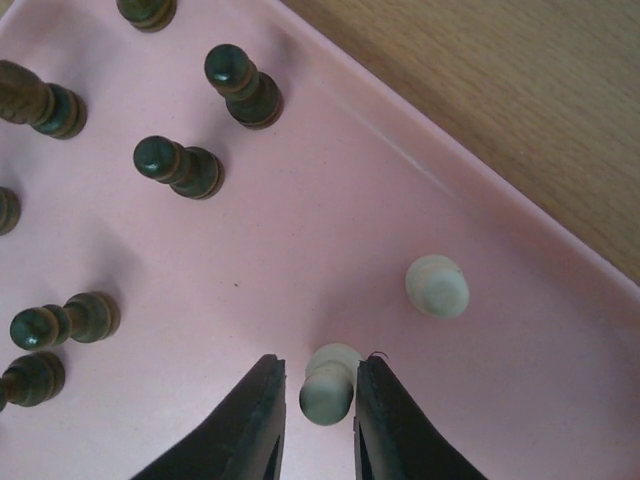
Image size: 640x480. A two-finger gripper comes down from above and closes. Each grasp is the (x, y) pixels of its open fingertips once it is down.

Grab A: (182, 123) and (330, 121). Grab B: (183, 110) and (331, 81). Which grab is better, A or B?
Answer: B

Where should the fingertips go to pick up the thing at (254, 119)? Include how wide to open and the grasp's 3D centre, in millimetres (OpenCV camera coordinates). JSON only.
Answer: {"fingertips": [[206, 109], [306, 97]], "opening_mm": 30, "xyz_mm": [-19, -39, 112]}

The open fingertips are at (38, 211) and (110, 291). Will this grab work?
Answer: No

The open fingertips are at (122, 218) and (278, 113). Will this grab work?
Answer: No

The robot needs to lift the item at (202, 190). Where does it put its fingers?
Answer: [[156, 183], [237, 168]]

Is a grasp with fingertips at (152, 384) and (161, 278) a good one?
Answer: No

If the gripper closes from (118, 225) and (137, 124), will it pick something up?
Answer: No

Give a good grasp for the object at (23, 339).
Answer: [[9, 308], [169, 340]]

